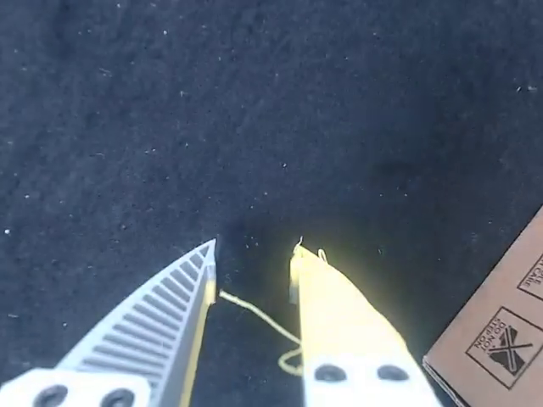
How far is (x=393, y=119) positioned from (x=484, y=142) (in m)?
0.038

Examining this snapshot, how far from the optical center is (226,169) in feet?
0.450

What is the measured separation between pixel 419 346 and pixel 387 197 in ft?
0.208

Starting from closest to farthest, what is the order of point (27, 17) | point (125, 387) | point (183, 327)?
point (125, 387) < point (183, 327) < point (27, 17)

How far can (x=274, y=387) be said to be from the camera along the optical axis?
0.153 meters

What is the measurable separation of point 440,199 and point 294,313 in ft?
0.232

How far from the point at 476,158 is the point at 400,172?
0.100 feet

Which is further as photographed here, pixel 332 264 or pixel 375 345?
pixel 332 264

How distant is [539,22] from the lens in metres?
0.142

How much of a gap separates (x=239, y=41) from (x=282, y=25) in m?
0.016

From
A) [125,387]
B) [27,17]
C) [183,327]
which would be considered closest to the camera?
[125,387]

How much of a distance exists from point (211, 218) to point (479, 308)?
10.7 centimetres

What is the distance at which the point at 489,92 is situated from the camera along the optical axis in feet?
0.473

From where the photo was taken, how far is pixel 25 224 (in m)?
0.132

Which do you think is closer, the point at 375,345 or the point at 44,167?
the point at 375,345

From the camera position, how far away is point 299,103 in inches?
5.37

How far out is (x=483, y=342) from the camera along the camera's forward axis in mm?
138

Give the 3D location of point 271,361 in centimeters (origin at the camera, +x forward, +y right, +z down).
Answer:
(15.1, 0.4, 6.4)

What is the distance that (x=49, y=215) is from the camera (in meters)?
0.133

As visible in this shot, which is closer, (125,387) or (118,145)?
(125,387)

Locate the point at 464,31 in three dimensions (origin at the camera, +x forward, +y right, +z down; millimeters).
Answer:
(140, 73, -60)

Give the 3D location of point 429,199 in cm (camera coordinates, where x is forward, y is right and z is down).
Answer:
(14.8, 6.4, 0.1)

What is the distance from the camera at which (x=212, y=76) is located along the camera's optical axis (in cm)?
13.2
